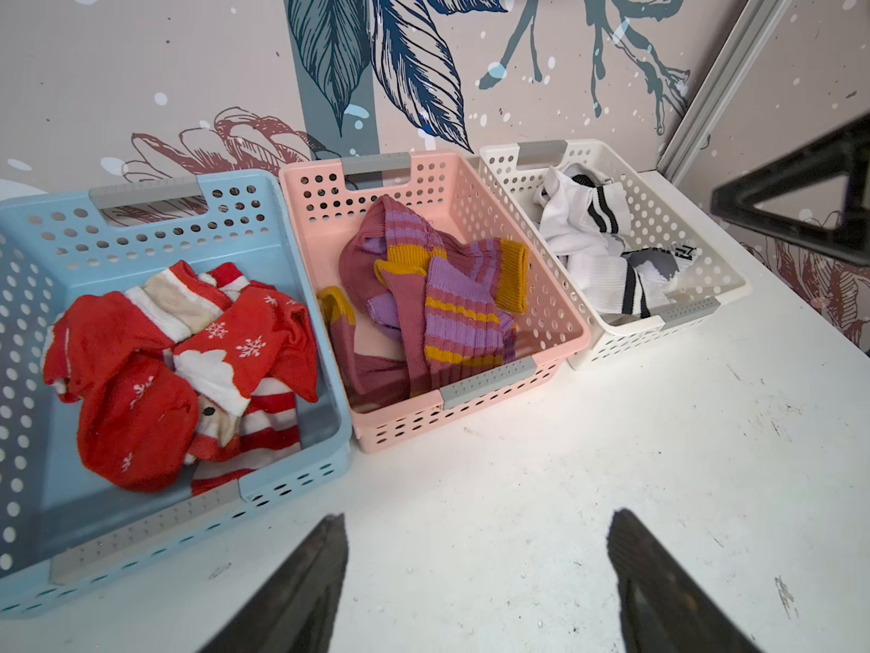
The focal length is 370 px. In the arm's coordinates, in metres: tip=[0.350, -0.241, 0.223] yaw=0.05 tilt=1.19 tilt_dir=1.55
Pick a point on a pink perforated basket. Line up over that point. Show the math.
Pink perforated basket: at (462, 179)
Where the gripper would land: (420, 609)
Offset right in the picture ~ 0.012 m
Offset up in the picture ~ 0.400 m
Picture right, in the arm's axes = (cos(yaw), sin(yaw)) = (cos(0.05), sin(0.05)) = (0.999, 0.050)
Picture up, in the arm's axes = (-sin(yaw), cos(yaw)) = (-0.050, 0.999)
Move = offset right * picture right + offset up * picture up = 0.012 * (0.999, 0.050) + 0.400 * (-0.050, 0.999) = (-0.008, 0.400) m
New position = tip + move = (0.350, -0.241) + (-0.008, 0.400) = (0.342, 0.159) m
Length of the move = sqrt((-0.008)**2 + 0.400**2) = 0.400 m
Lined up before the move (within 0.02 m)? 0.400 >= 0.02, so no
